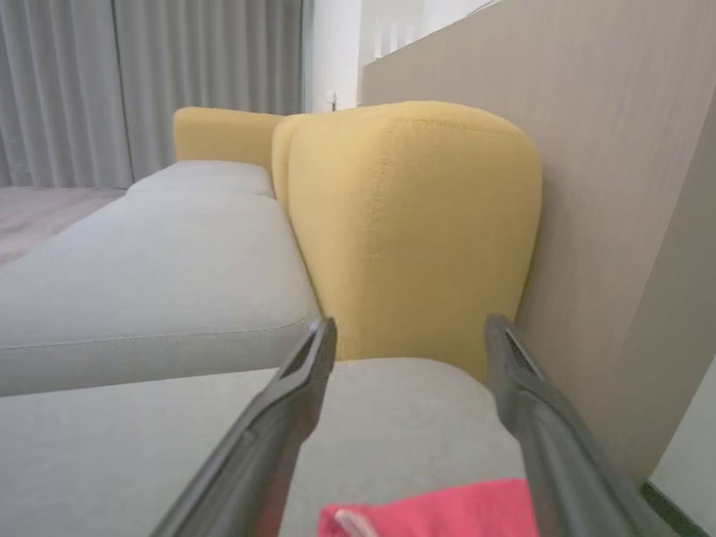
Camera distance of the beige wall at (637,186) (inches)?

17.0 inches.

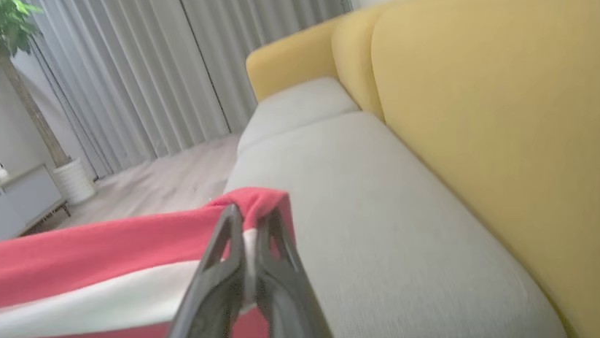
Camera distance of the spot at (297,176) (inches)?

38.0 inches.

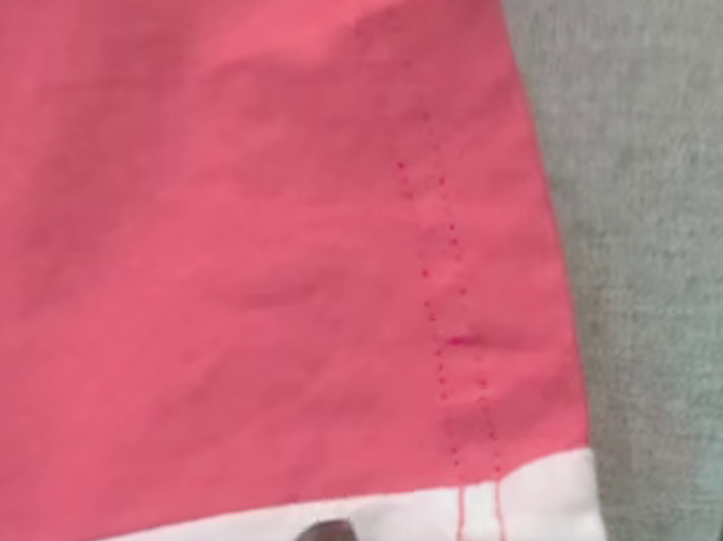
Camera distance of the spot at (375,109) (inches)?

4.9 inches.

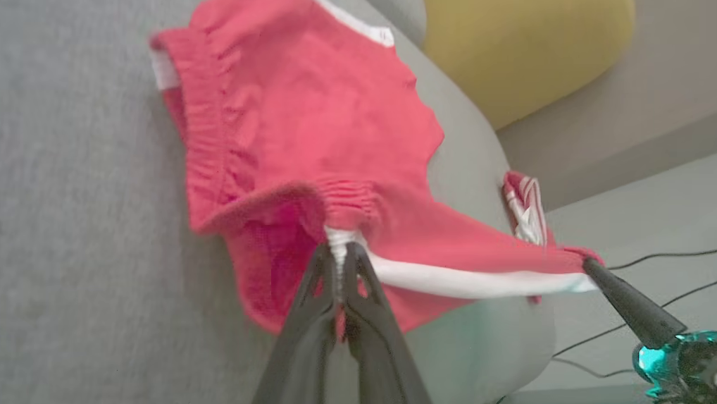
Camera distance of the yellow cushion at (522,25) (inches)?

28.0 inches.

